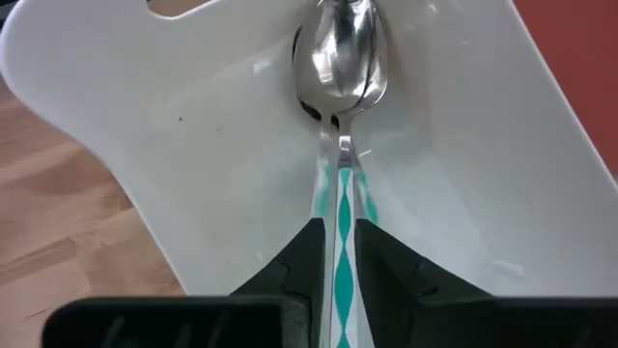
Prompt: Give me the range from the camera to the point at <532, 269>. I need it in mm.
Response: 171 mm

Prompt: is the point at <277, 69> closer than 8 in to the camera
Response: Yes

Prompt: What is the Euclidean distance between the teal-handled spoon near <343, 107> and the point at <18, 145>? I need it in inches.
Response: 6.2 in

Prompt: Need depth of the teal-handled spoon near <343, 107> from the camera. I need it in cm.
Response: 14.0 cm

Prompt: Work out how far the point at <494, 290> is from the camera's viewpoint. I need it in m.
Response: 0.168 m

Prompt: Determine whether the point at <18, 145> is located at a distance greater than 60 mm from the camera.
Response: Yes

